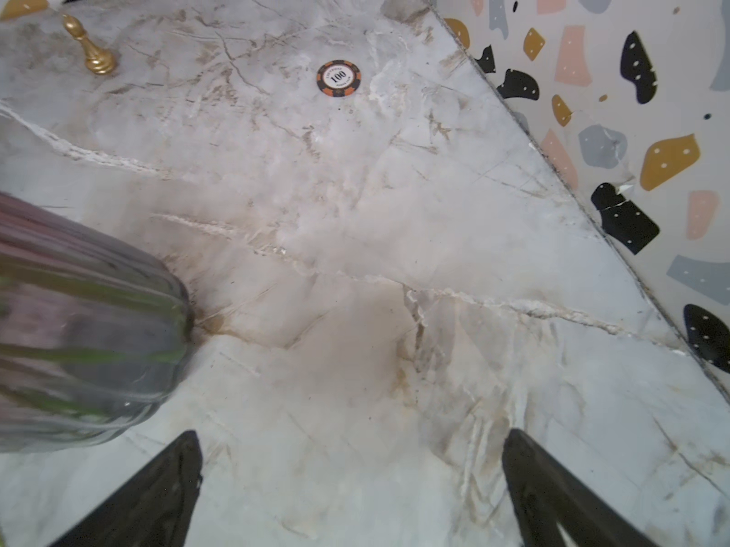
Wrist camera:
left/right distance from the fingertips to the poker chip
Left 1.5 cm.

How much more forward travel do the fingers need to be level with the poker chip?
25.7 cm.

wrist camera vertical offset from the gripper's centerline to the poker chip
Up 11.4 cm.

